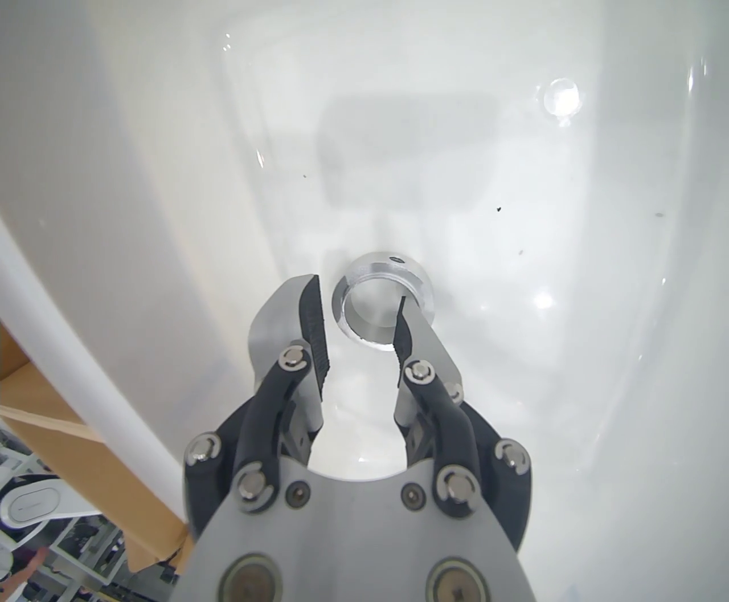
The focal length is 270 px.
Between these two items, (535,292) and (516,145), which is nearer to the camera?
(516,145)

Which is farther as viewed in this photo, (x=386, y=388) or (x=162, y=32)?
(x=386, y=388)

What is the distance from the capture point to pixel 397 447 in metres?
0.203

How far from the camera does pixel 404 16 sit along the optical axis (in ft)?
0.283

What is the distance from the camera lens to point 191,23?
0.098 metres

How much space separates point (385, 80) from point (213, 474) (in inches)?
5.38

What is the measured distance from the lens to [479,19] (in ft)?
0.271

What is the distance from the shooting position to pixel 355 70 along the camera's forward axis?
0.097 meters

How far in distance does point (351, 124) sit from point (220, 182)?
0.069m

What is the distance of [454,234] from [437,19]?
0.075 metres

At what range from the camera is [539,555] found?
0.255m

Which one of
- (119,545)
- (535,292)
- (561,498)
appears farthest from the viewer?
(119,545)

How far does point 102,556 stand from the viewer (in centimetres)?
266.9

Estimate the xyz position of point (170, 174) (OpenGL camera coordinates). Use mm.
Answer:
(-92, 64, -131)

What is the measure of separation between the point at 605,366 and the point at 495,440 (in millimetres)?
110

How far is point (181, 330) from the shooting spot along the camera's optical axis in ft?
0.507

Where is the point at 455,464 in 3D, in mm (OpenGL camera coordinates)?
(24, -38, -64)
